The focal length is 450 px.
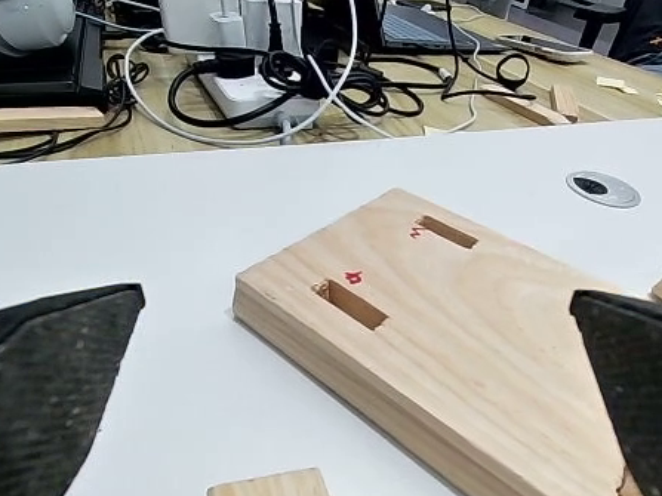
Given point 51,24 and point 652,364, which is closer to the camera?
point 652,364

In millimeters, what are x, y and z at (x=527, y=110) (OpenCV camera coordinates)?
(243, -168, 556)

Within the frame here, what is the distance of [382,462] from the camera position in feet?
0.539

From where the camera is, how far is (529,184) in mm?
380

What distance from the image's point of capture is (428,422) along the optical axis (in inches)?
6.16

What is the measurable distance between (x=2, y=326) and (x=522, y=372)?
0.546ft

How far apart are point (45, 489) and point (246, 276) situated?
0.146 m

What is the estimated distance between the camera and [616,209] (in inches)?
14.01

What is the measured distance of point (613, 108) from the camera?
0.624 m

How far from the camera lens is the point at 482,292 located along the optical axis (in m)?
0.211

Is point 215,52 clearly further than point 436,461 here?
Yes

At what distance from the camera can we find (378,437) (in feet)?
0.567

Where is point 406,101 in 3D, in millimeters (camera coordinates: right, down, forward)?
(92, -176, 557)

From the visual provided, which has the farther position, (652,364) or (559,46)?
(559,46)

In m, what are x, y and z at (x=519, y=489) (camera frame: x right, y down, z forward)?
(0.062, 0.080, 0.138)

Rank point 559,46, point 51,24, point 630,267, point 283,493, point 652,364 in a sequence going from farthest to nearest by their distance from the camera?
1. point 559,46
2. point 51,24
3. point 630,267
4. point 283,493
5. point 652,364

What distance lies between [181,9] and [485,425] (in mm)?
449

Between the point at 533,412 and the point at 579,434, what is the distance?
0.054ft

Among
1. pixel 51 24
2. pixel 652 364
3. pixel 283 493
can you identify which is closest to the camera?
pixel 652 364

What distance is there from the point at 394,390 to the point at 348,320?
0.039 meters

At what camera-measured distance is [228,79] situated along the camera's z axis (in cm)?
46.1

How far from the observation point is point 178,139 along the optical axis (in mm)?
409

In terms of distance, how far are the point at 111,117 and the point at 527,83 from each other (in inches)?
22.08
